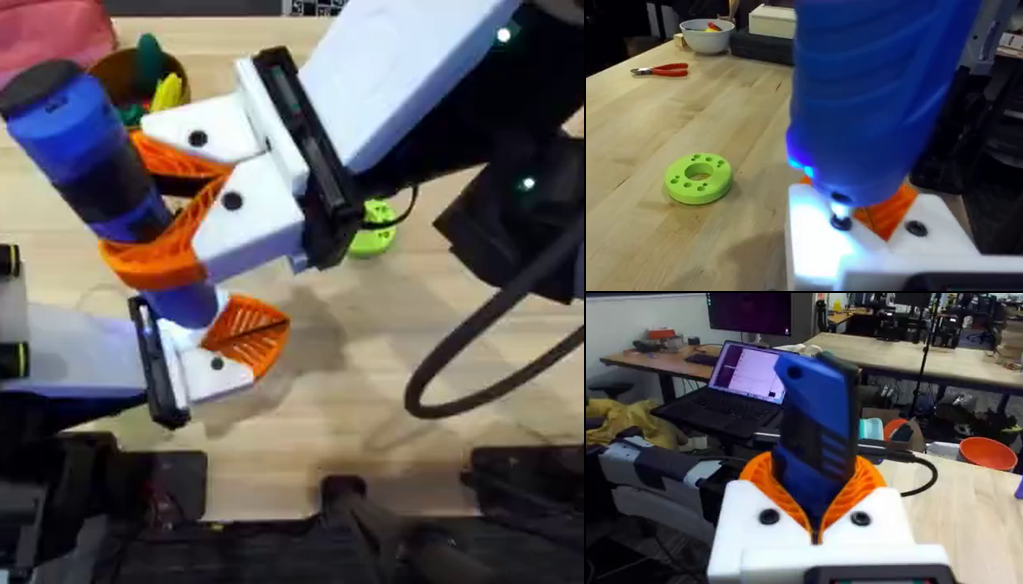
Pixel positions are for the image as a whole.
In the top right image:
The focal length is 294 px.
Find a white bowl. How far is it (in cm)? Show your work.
Position in the image: (707, 34)
Edges: (683, 36), (730, 36)
Apparent size = 730 − 683 = 47 px
Real size ≈ 12.6 cm
Depth = focal length × real size / apparent size = 294 × 12.6 / 47 = 78.8 cm
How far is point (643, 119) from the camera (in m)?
0.540
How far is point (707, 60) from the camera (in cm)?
81.1
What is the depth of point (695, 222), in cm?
35.3
